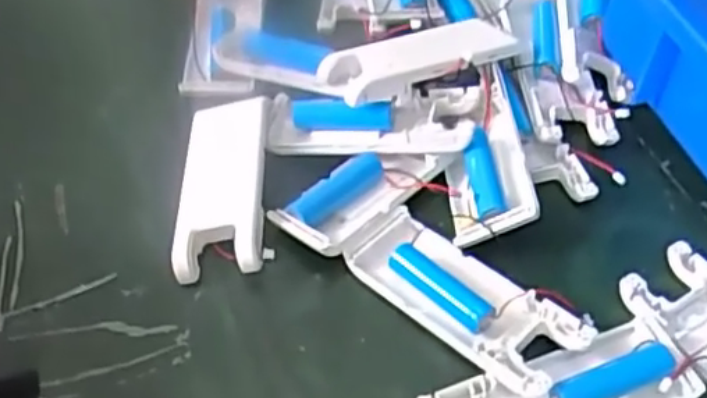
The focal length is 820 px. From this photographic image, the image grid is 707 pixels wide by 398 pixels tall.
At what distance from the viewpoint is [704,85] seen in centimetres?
36.9

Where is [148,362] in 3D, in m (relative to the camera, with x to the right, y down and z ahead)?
(-0.085, 0.067, 0.337)

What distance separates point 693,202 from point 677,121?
0.039 metres

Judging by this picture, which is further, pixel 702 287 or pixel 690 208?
pixel 690 208

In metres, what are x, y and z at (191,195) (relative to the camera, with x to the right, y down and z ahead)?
(-0.074, -0.002, 0.372)

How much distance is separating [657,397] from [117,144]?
0.281 metres

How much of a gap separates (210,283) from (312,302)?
0.047 m

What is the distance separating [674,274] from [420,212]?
0.374 ft

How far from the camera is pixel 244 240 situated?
35.6 cm

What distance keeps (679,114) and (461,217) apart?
12.0 cm

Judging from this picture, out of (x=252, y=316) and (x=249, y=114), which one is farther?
(x=249, y=114)

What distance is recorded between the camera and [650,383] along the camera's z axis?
320mm

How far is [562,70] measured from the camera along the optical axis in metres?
0.415

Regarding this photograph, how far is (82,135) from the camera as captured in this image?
0.426m

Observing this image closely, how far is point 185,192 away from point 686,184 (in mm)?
240

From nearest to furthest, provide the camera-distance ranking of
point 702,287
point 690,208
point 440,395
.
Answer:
point 440,395, point 702,287, point 690,208

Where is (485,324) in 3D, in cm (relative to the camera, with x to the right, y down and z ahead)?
(5.3, 5.1, 33.3)

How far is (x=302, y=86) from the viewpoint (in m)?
0.414

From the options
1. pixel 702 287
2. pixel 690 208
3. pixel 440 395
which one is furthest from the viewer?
pixel 690 208

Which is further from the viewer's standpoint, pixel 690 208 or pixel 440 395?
pixel 690 208

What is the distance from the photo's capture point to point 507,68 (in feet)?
1.402

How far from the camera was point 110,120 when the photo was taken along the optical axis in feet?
1.421

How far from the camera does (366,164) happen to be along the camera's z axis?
38.4cm
